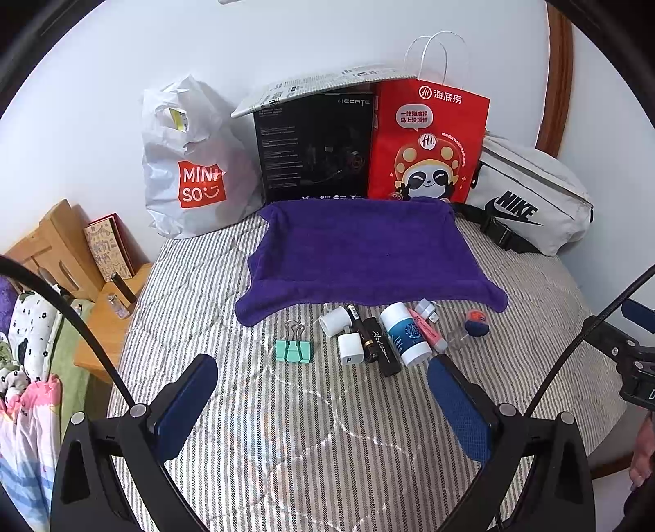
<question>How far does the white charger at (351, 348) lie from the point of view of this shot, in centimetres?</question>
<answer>Approx. 27 cm</answer>
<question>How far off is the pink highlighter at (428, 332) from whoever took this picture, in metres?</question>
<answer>Approx. 0.30 m</answer>
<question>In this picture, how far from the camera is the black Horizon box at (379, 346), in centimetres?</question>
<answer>Approx. 29 cm</answer>
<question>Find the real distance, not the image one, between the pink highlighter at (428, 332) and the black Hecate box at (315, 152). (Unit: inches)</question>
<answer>Approx. 14 in</answer>
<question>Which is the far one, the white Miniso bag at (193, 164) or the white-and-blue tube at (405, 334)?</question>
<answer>The white Miniso bag</answer>
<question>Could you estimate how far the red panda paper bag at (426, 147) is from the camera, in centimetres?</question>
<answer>Approx. 39 cm</answer>
